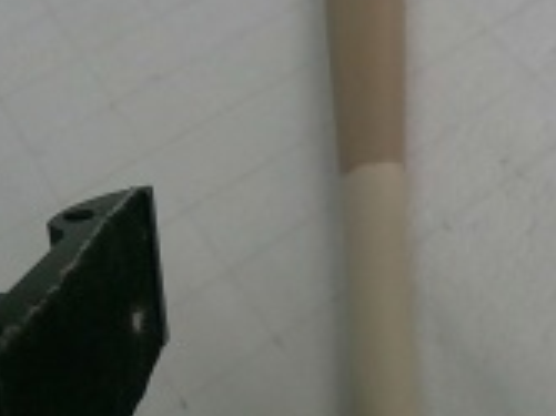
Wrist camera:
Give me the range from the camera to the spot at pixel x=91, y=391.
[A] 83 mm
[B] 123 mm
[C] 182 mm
[A]
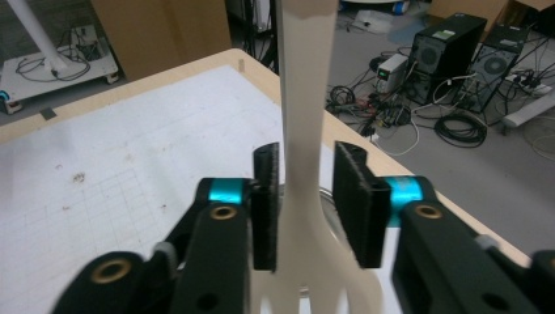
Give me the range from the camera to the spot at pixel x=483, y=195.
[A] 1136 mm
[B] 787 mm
[A]
